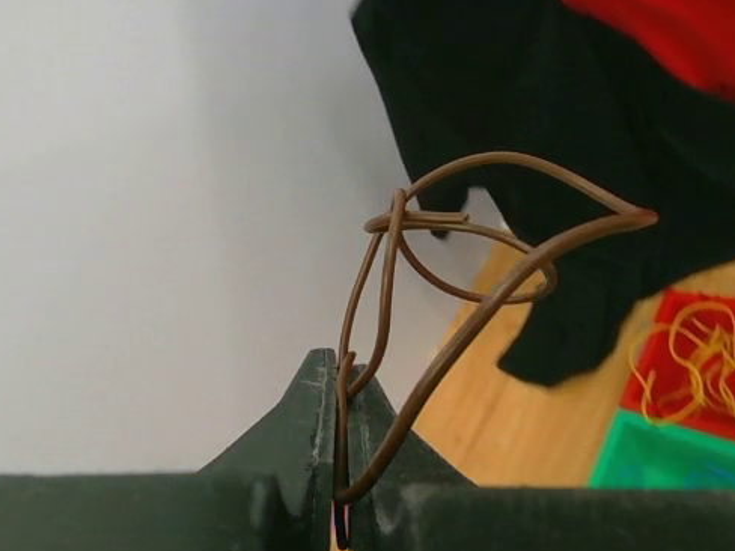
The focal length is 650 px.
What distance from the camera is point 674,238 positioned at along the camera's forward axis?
2.247 feet

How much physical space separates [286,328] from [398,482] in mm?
619

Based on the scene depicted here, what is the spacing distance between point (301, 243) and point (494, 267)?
0.925ft

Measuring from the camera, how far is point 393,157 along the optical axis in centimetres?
73.9

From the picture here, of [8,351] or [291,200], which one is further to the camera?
[291,200]

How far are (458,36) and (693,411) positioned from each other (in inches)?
14.63

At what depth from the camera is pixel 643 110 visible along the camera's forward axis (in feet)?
2.097

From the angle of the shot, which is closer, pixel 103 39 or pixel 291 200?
pixel 103 39

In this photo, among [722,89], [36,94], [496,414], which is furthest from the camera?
[496,414]

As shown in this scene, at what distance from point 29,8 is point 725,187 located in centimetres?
63.0

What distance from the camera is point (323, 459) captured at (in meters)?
0.088

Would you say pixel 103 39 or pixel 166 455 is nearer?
pixel 103 39

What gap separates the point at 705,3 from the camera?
55.8 cm

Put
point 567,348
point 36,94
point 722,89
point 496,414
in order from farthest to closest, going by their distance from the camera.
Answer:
1. point 496,414
2. point 567,348
3. point 722,89
4. point 36,94

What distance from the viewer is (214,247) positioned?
0.625m

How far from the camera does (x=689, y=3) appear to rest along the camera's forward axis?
1.819 ft

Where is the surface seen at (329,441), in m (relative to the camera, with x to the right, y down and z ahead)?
(-0.006, 0.024, 0.094)

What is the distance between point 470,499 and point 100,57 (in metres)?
0.580

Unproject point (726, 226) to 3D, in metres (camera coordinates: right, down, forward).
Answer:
(0.355, -0.048, 0.652)

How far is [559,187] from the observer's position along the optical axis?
63.6 cm

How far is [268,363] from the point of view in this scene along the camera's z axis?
0.685m

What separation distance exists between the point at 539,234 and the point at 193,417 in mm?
395

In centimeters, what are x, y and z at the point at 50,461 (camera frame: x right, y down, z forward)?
(-28.2, 16.5, 56.1)
